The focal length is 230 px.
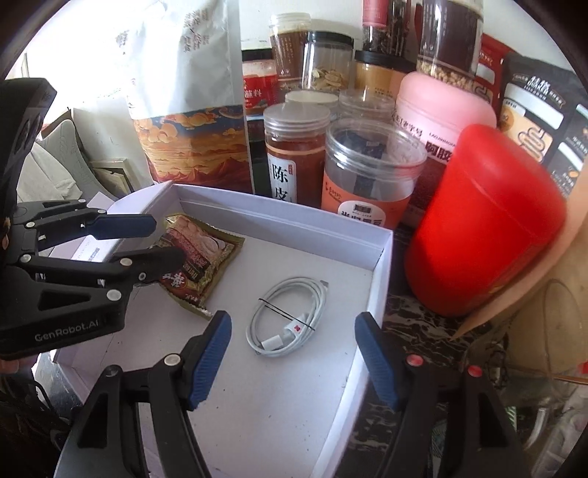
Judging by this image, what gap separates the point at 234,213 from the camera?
0.213 metres

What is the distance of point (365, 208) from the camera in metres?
0.169

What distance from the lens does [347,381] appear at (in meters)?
0.149

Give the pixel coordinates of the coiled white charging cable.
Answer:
(290, 316)

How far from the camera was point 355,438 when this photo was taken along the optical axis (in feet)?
0.409

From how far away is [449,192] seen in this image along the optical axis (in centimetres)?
12.6

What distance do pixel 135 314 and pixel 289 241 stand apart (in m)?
0.174

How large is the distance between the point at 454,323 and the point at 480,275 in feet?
0.250

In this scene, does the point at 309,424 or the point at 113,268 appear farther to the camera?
the point at 309,424

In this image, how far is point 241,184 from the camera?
0.725 ft

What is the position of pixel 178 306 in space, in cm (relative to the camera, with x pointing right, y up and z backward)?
(-10.6, -4.9, -18.9)

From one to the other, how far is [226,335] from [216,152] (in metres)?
0.164

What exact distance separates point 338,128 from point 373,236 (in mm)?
94

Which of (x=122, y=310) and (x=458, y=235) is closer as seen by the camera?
(x=122, y=310)

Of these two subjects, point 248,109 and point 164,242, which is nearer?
point 164,242

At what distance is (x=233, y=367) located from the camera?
15.8cm

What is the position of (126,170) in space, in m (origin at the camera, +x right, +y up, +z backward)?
(-0.609, 0.306, -0.623)

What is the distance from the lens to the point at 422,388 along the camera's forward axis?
0.055 m
